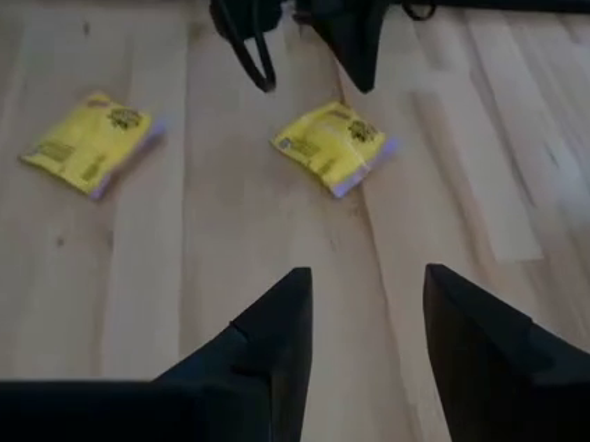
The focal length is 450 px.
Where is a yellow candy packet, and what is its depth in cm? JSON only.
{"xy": [331, 141], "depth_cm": 36.5}
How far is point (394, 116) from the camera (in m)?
0.408
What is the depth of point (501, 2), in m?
0.513
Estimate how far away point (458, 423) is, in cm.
8.2
